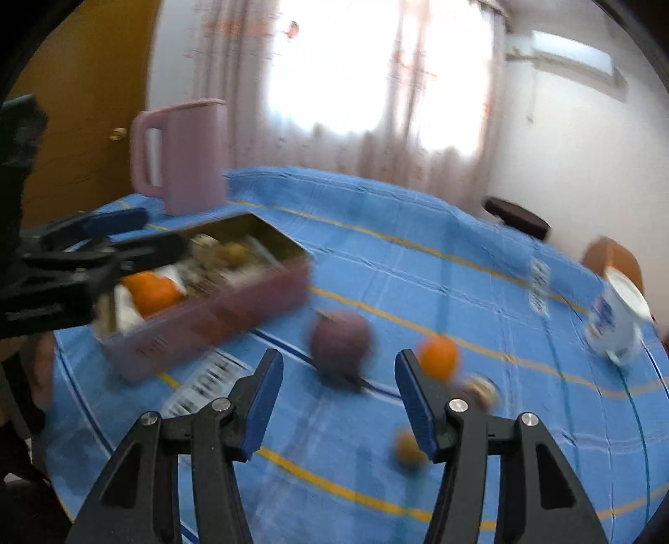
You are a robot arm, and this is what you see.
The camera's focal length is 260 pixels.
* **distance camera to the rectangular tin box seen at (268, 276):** 8 inches
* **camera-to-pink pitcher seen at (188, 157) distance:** 14 inches
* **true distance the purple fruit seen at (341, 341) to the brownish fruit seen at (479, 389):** 4 inches
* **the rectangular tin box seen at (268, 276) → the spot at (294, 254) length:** 2 inches
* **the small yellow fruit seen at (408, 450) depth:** 5 inches
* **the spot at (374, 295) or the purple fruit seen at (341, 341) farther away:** The spot at (374, 295)
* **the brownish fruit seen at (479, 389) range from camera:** 6 inches
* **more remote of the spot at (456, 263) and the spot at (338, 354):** The spot at (456, 263)
